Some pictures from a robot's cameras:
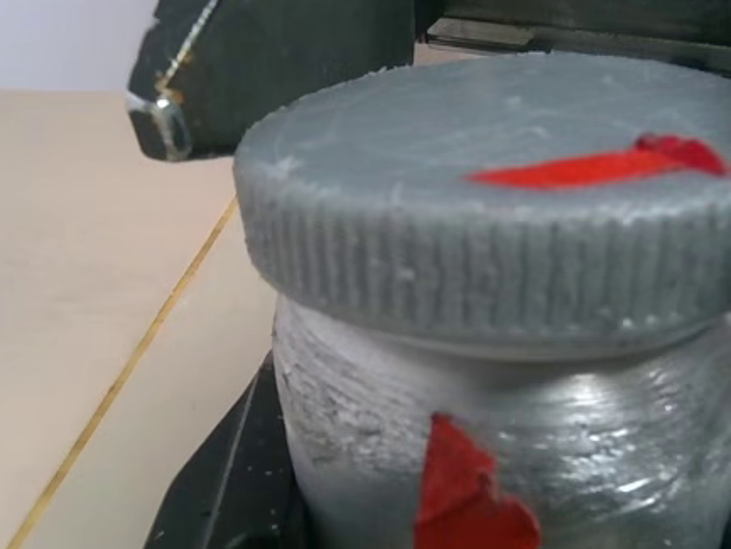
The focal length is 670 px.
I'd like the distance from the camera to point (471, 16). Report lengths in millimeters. About 107 millimetres.
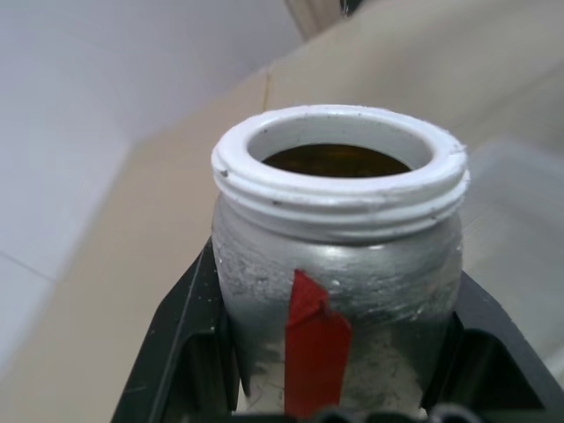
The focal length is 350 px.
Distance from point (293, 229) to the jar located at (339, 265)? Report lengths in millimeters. About 9 millimetres.
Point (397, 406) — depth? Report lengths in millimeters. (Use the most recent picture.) About 65 millimetres.
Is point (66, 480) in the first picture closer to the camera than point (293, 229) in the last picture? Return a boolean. False
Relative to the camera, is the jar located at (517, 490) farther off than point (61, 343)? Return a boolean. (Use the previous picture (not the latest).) False
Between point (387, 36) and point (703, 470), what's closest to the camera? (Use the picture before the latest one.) Point (703, 470).
